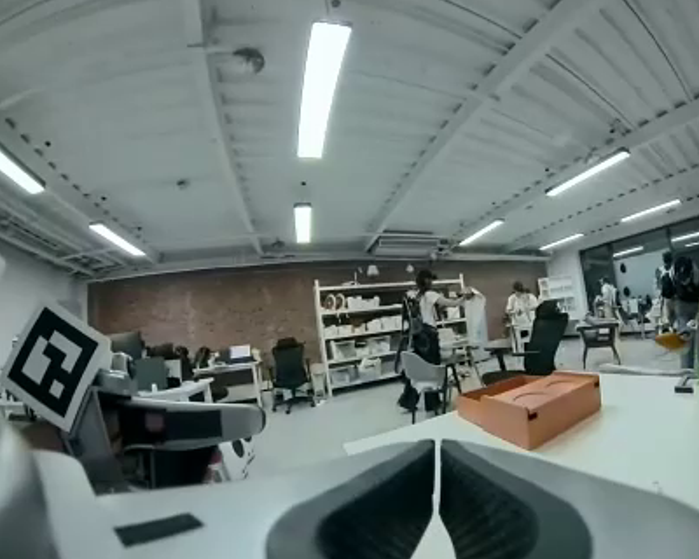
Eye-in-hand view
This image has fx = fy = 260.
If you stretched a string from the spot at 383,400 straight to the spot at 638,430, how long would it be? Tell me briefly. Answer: Roughly 3.69 meters.
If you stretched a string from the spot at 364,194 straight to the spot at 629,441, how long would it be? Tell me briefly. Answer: Roughly 3.95 meters.
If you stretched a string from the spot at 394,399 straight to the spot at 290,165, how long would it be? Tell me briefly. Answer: Roughly 3.34 meters.
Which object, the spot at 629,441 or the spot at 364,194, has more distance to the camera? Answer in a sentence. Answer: The spot at 364,194 lies farther out.
